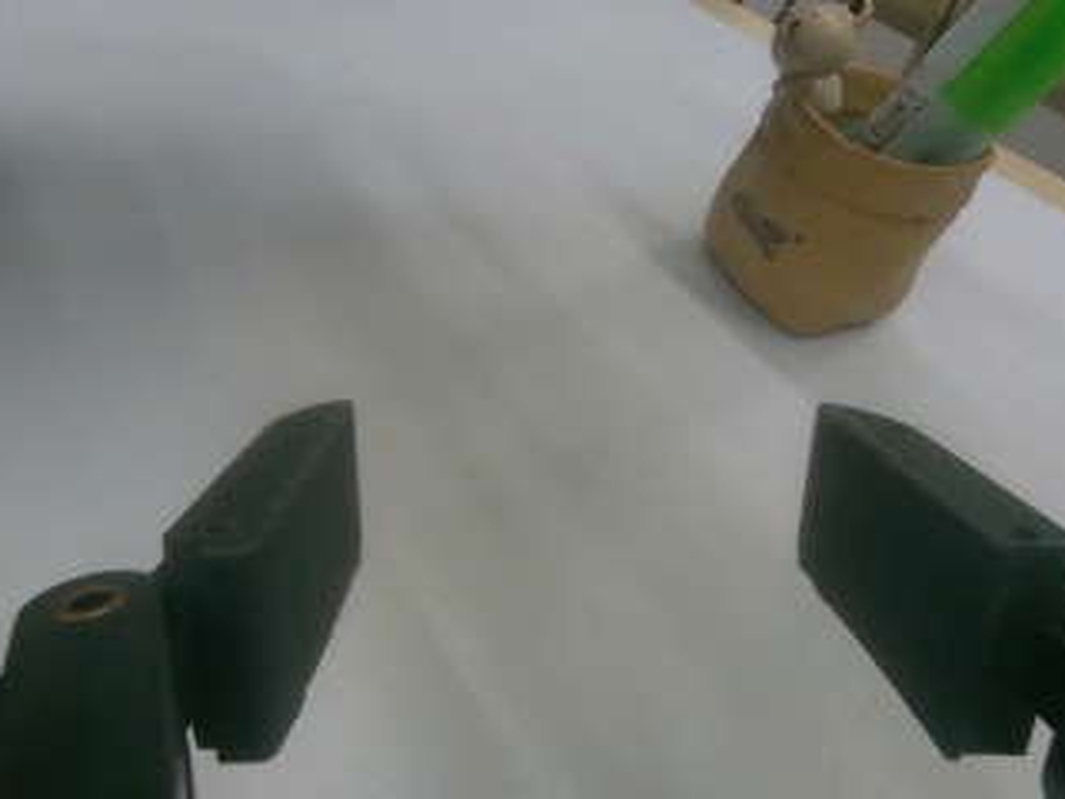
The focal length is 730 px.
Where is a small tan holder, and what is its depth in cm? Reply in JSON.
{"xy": [830, 214], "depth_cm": 24.8}
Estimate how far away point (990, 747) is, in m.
0.073
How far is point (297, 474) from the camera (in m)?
0.080
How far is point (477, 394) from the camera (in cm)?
24.1
